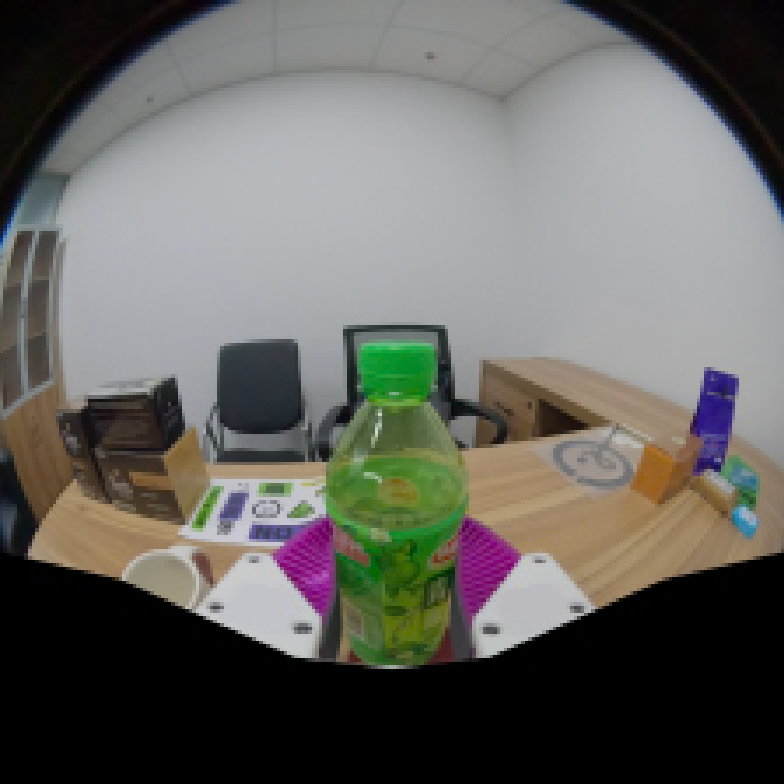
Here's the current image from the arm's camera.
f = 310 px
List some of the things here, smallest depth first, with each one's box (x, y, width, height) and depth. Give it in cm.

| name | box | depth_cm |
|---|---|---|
| white mug | [122, 546, 92, 63] | 14.9 |
| sticker sheet | [178, 480, 148, 66] | 32.3 |
| sticker sheet | [532, 427, 112, 70] | 43.0 |
| wooden cabinet | [476, 360, 112, 88] | 96.2 |
| black office chair | [315, 326, 193, 136] | 112.3 |
| black office chair | [203, 340, 109, 122] | 120.5 |

